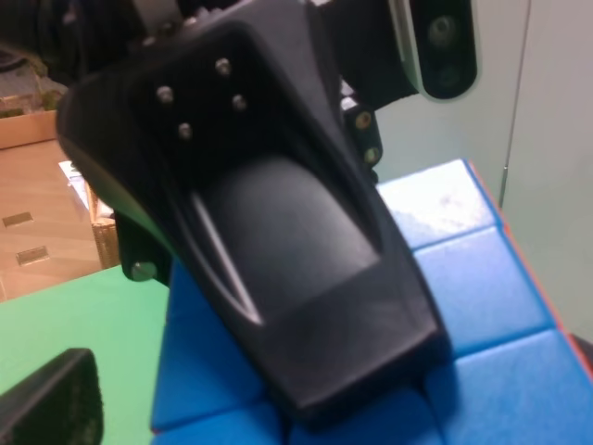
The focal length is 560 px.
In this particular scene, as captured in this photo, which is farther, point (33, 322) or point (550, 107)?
point (33, 322)

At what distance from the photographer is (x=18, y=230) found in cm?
255.0

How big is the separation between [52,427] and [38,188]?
318.5 centimetres

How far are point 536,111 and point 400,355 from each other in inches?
18.98

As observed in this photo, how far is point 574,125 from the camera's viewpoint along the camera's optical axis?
1.566 ft

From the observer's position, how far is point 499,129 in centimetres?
54.2

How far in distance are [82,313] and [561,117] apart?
0.558 metres

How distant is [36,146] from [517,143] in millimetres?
3644

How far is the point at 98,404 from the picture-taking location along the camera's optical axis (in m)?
0.105

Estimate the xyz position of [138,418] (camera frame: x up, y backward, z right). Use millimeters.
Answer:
(-179, -524, -145)

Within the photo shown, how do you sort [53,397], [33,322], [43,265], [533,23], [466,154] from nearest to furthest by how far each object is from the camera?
[53,397] → [533,23] → [466,154] → [33,322] → [43,265]

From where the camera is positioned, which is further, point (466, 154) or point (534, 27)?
point (466, 154)

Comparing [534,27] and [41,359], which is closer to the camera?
[534,27]

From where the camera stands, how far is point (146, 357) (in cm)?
60.0

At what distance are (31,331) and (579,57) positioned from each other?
62.3cm

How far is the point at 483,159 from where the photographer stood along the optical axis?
0.571m

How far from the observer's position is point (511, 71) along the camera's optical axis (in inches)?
20.18

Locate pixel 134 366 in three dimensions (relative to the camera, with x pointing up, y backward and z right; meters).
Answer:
(-0.148, -0.588, -0.167)

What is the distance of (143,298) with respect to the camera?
0.702 metres

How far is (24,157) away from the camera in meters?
3.429

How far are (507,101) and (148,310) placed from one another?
46.0 centimetres

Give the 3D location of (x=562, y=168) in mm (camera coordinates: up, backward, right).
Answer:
(51, -498, 237)

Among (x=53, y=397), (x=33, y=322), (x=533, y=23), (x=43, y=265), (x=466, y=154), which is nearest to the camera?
(x=53, y=397)
